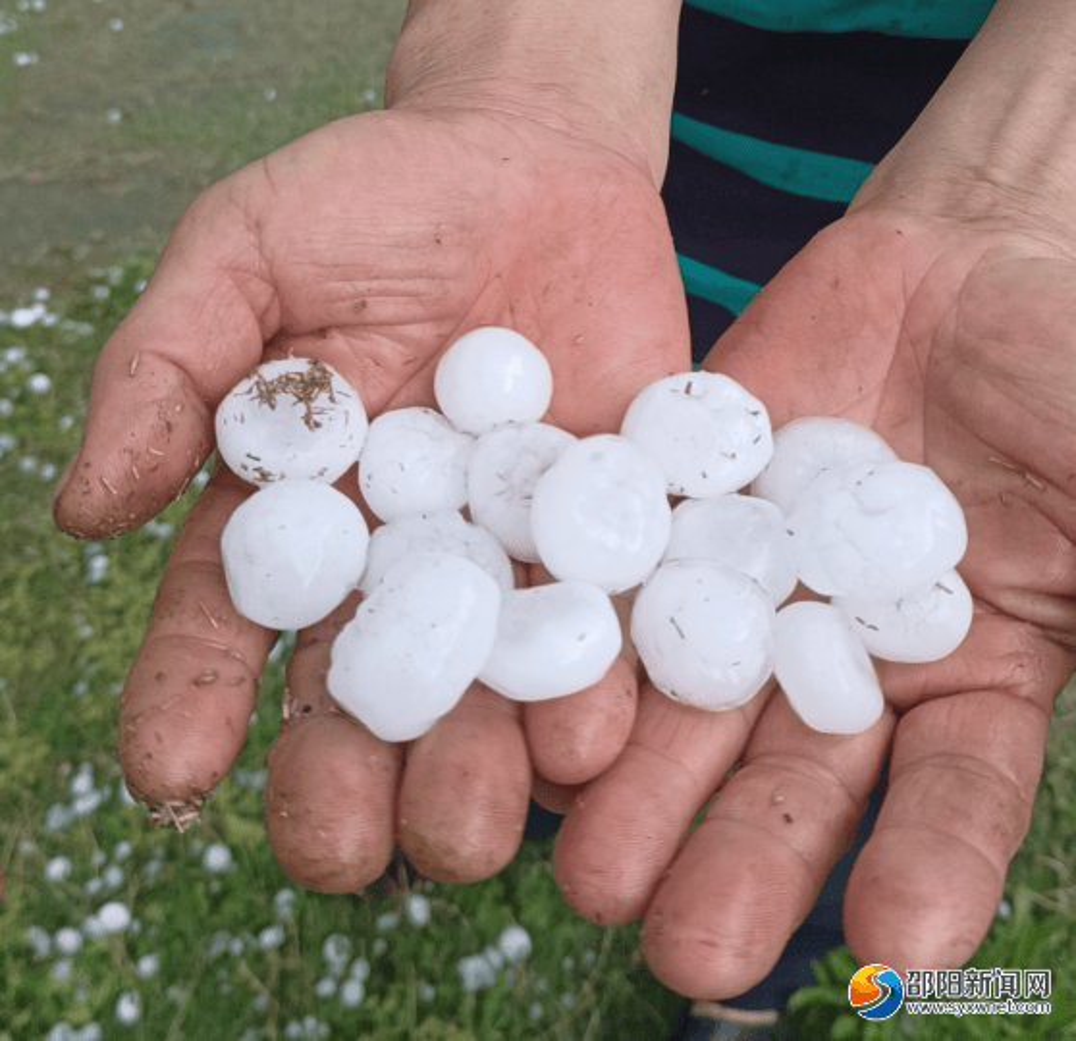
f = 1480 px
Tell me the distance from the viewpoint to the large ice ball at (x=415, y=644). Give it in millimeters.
294 millimeters.
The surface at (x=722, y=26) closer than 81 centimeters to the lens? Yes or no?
Yes.
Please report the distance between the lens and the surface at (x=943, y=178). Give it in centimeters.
37.3 centimeters.
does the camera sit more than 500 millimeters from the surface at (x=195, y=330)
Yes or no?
No.
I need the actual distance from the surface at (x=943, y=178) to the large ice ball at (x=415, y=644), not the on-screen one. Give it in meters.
0.186 meters.
